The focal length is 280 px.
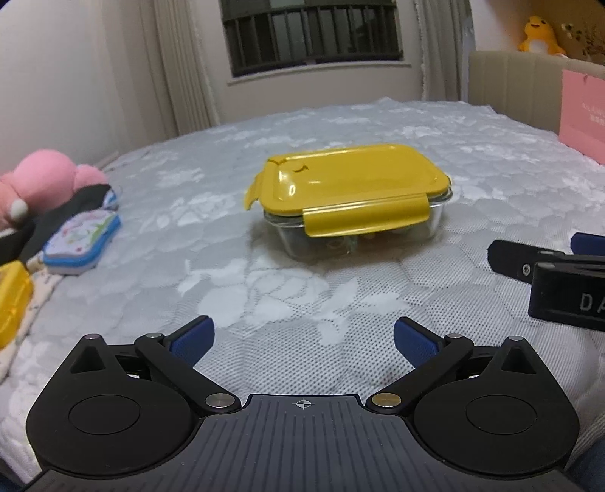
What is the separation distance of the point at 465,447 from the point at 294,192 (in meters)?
0.27

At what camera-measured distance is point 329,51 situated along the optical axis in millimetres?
1808

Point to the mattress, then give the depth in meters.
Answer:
[472,163], 0.451 meters

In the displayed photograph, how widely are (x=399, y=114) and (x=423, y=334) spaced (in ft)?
3.20

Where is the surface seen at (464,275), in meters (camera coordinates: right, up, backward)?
(0.147, -0.023, -0.227)

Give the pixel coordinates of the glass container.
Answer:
[355, 204]

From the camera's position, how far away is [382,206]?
0.773ft

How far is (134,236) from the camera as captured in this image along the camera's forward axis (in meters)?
0.39

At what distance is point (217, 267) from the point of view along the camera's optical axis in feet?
0.95

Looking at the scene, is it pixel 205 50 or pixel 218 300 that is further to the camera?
pixel 205 50

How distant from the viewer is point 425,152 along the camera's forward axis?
0.52 meters

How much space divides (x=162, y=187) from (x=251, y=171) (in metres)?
0.22

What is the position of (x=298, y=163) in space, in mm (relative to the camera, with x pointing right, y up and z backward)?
(-4, 103, -328)

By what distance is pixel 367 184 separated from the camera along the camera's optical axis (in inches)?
11.25

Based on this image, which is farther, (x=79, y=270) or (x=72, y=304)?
(x=79, y=270)

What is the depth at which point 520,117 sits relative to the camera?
836 mm

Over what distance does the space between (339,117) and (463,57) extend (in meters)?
1.64

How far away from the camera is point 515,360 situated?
0.07 m
